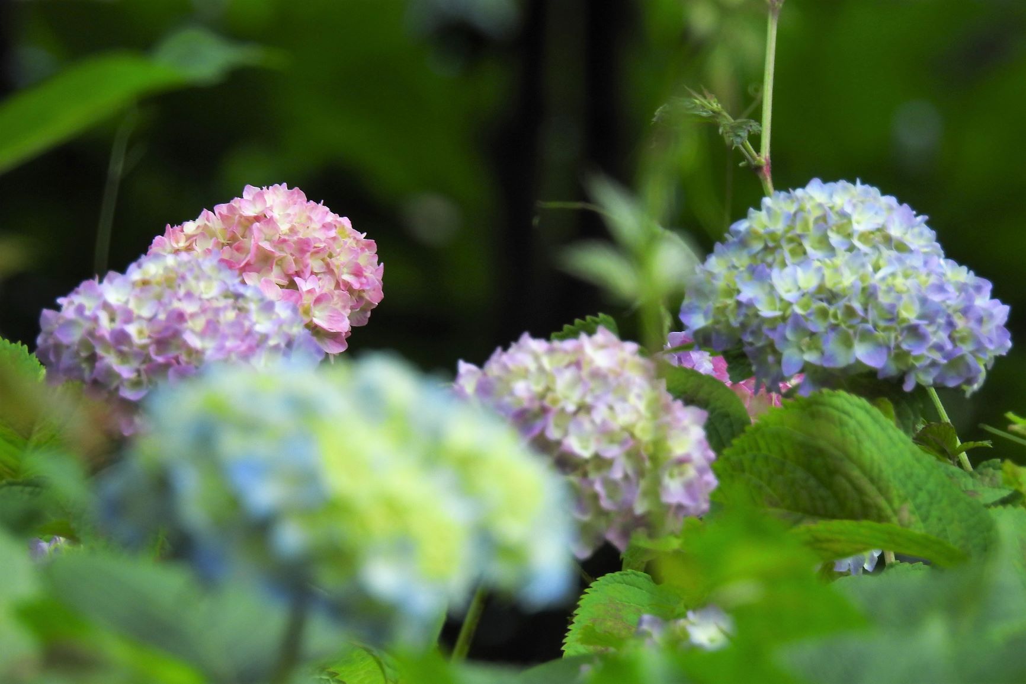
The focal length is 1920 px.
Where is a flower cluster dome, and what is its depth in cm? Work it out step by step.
Pixel: (348, 492)
Opposite edges: (130, 455), (570, 533)
Size in pixels = √((570 - 130)² + (533 - 455)²) = 447 px
Physical size ≈ 15.7 cm
Distance from the camera = focal length × physical size / size in pixels = 1920 × 15.7 / 447 = 67.4 cm
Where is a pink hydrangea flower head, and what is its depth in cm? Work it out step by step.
Pixel: (163, 329)
Opposite edges: (38, 343), (298, 312)
Size in pixels = √((298 - 38)² + (343 - 312)²) = 262 px
Physical size ≈ 13.6 cm
Distance from the camera = focal length × physical size / size in pixels = 1920 × 13.6 / 262 = 99.7 cm
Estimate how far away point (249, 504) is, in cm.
65.3
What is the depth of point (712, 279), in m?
1.130
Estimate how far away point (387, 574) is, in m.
0.653
